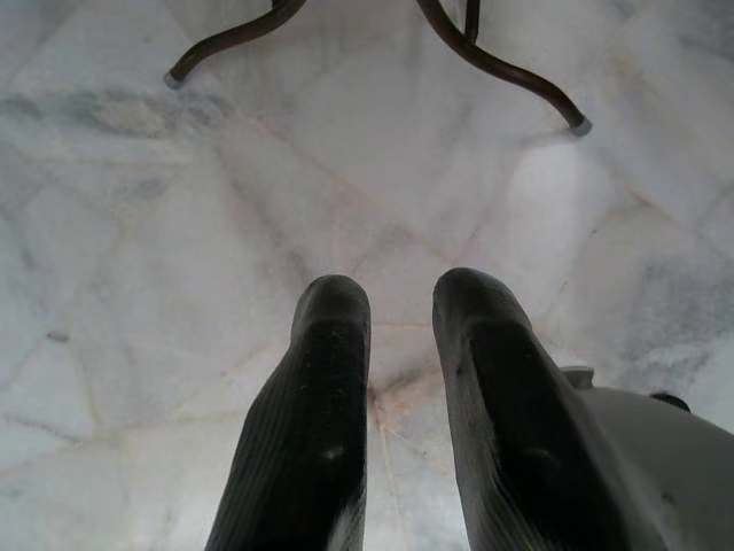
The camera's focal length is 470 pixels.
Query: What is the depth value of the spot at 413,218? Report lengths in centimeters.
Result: 66.4 cm
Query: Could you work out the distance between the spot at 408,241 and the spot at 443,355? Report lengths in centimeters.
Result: 57.5 cm
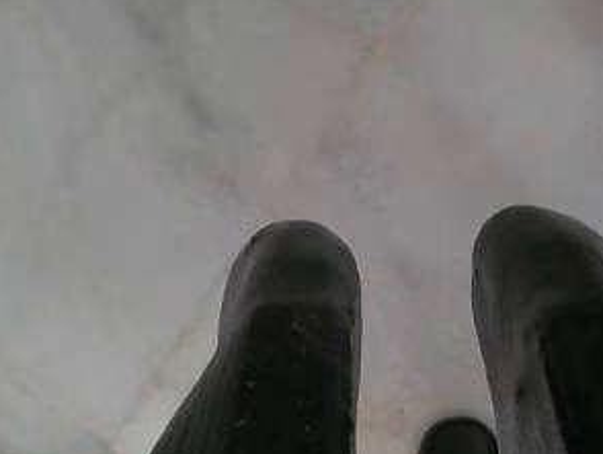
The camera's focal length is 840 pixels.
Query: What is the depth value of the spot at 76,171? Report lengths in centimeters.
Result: 68.4 cm
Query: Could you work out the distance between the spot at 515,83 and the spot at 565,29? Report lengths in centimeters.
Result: 5.9 cm
